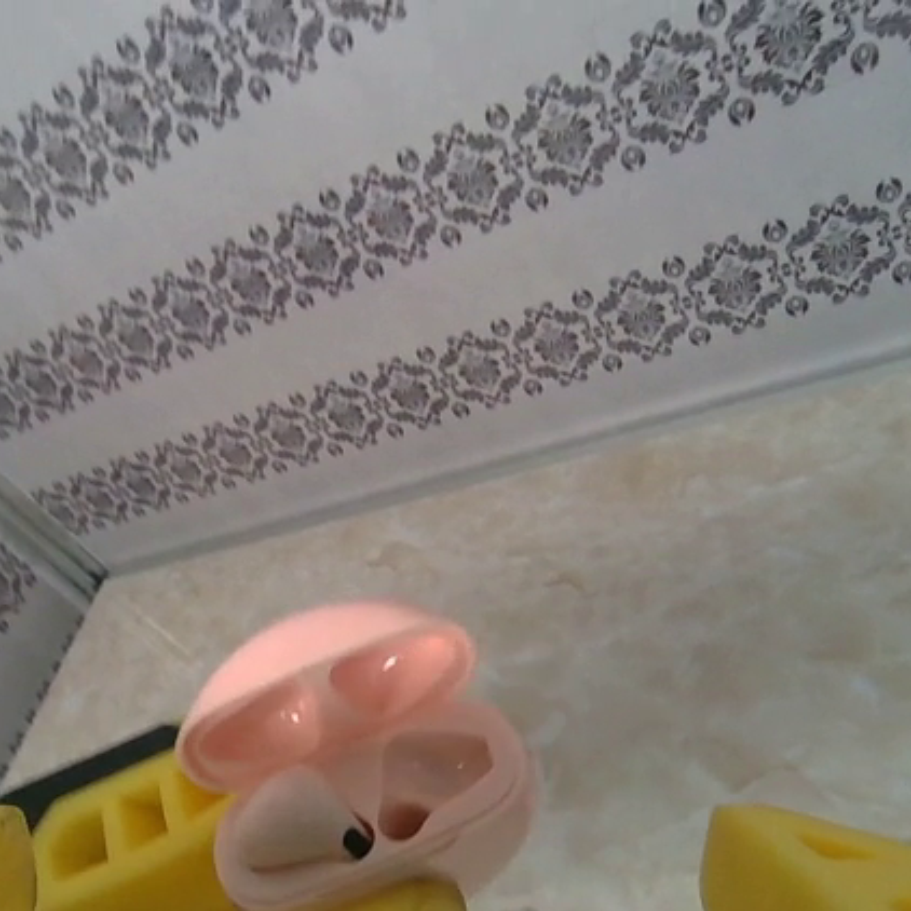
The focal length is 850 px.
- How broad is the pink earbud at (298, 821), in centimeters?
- Best guess: 1.6 cm.
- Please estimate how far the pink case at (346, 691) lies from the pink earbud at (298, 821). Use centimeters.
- Roughly 2.0 cm.
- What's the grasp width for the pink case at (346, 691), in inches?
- About 1.7 in across.
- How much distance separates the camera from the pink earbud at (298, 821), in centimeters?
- About 11.8 cm from the camera.
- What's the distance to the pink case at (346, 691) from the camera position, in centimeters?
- Approximately 12.9 cm.
